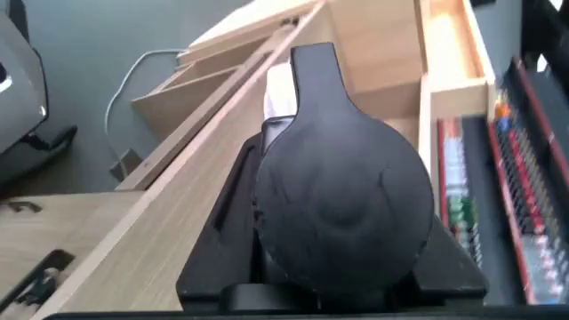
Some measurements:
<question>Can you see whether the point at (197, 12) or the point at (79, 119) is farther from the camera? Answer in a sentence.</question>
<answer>Of the point at (197, 12) and the point at (79, 119), the one farther from the camera is the point at (197, 12).</answer>
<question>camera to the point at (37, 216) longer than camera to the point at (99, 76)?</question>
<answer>Nope</answer>
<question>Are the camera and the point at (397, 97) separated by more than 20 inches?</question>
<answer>Yep</answer>
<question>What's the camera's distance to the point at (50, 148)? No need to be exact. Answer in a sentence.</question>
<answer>Relative to the camera, the point at (50, 148) sits at a depth of 32 inches.</answer>
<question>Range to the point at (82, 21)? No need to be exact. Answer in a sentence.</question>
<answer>The distance between the camera and the point at (82, 21) comes out to 37 inches.</answer>
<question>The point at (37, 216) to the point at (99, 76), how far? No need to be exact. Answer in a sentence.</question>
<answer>In the real scene, the point at (37, 216) and the point at (99, 76) are separated by 25 inches, point to point.</answer>
